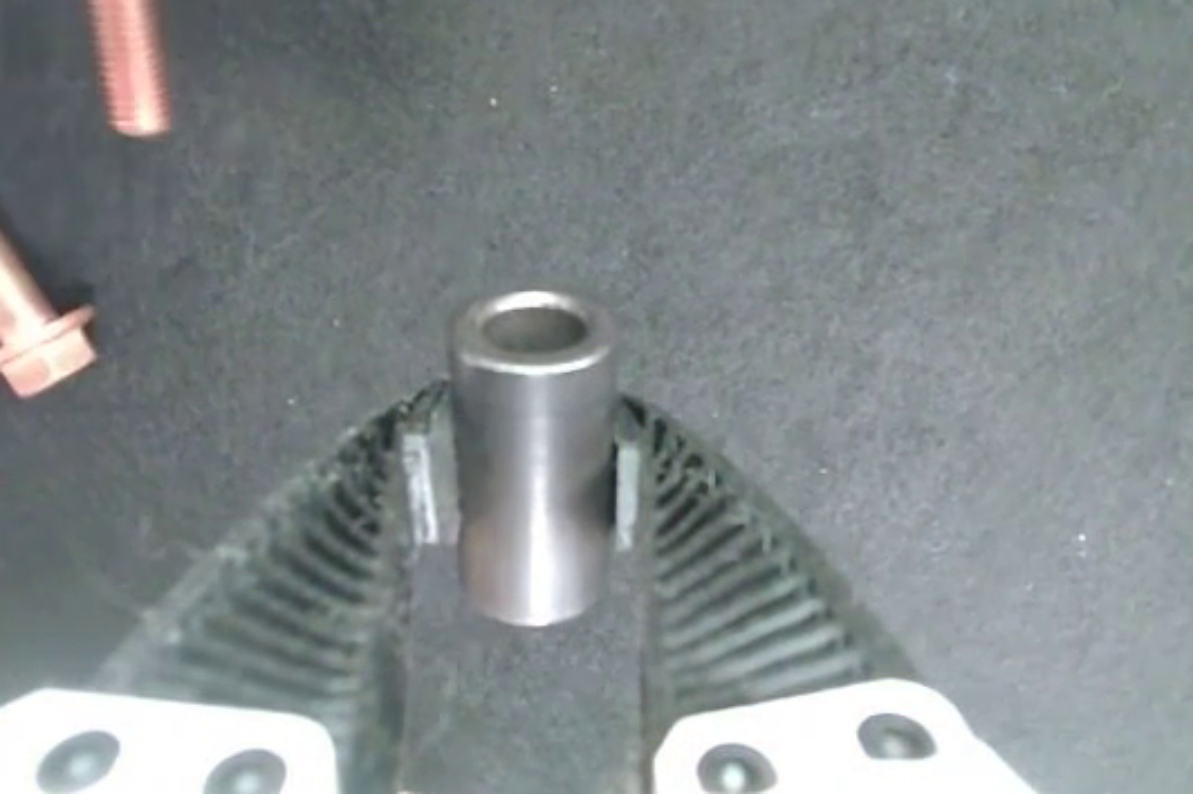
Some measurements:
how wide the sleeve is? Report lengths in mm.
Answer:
18
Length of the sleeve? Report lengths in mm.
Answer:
41
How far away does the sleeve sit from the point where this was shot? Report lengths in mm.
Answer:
112
